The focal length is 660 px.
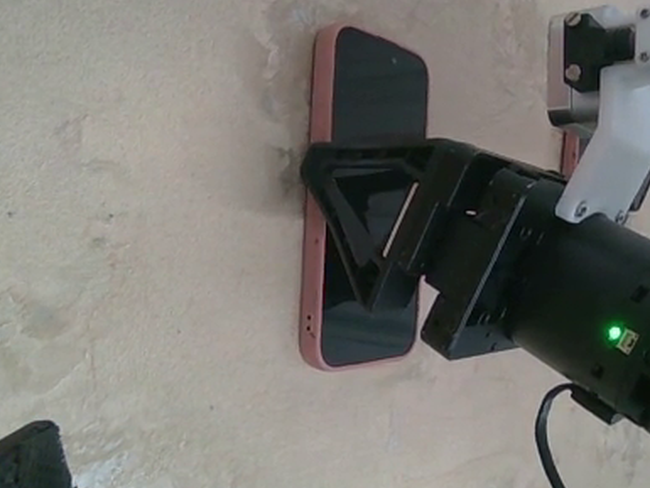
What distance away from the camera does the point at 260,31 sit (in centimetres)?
25.6

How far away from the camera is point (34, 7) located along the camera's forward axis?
19.2 centimetres

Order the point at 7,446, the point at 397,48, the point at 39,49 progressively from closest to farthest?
1. the point at 7,446
2. the point at 39,49
3. the point at 397,48

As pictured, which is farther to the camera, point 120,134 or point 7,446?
point 120,134

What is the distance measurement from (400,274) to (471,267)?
29 millimetres

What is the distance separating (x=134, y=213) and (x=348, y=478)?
0.162 m

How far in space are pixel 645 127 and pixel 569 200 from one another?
0.122ft

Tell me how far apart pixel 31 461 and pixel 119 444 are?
0.457 ft

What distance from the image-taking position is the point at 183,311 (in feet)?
0.769

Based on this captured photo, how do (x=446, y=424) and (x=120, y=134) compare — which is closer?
(x=120, y=134)

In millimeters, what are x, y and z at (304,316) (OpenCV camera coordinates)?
(-8, 30, 275)

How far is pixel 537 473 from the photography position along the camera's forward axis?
458 millimetres

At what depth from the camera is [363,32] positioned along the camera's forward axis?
0.288 m

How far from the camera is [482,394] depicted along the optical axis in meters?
0.395

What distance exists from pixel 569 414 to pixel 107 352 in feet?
1.306

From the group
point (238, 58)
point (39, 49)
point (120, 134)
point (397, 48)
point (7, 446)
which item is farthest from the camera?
point (397, 48)

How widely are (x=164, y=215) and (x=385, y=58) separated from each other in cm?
13.4

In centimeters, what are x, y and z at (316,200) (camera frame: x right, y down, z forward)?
(-0.3, -1.7, 25.6)

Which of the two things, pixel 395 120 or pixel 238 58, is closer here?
pixel 238 58

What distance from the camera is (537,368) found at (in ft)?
1.496

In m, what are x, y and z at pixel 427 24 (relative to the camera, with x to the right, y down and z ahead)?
(0.055, -0.117, 0.344)

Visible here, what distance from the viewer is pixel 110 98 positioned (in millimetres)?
211

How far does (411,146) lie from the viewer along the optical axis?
0.232 m
